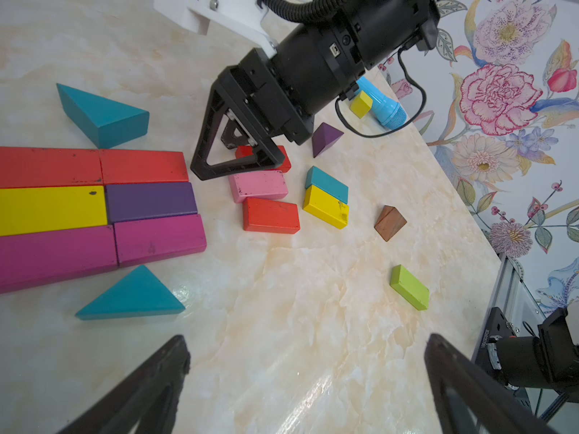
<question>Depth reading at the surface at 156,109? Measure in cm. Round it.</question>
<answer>26 cm</answer>
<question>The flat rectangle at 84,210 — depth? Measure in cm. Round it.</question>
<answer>18 cm</answer>
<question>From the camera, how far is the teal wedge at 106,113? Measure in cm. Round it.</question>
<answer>20 cm</answer>
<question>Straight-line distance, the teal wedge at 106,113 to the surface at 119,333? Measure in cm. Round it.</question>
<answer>15 cm</answer>
